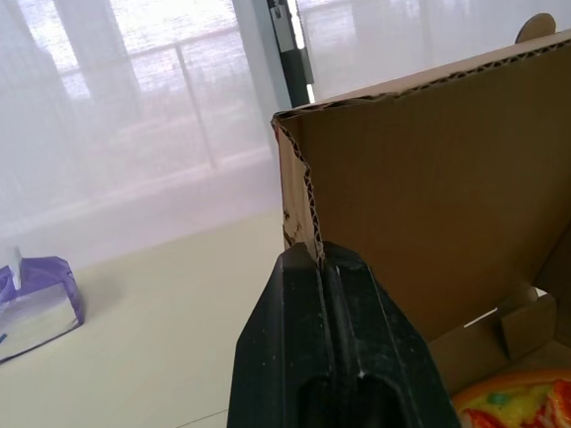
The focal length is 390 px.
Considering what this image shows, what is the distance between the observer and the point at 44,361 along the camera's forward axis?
1.293 feet

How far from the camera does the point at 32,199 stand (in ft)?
2.330

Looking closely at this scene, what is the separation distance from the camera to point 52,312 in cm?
41.9

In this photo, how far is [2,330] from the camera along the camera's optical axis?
0.397 m

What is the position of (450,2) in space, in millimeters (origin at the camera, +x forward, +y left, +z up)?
(773, -328, 421)

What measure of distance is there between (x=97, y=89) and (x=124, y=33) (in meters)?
0.108

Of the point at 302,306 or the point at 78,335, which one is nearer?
the point at 302,306

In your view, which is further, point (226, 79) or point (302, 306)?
point (226, 79)

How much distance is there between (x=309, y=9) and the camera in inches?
28.59

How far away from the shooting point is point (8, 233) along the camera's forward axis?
0.718 metres

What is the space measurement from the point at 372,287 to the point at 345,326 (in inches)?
0.40

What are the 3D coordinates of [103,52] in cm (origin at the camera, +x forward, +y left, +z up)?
(66.5, 31.3, 27.9)

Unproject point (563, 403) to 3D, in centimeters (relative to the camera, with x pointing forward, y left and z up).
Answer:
(20.8, -15.0, -10.3)

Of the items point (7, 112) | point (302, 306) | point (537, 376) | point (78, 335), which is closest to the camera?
point (302, 306)

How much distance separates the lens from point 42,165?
0.697 metres

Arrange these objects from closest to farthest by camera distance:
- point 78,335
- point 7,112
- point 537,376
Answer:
point 537,376, point 78,335, point 7,112

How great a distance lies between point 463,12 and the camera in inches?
31.02

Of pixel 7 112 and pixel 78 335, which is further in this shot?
pixel 7 112

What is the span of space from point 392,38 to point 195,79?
1.304 ft

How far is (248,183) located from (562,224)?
0.625 m

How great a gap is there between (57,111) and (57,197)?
15.9cm

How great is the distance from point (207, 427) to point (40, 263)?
0.325m

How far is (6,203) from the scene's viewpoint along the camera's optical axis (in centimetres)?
70.1
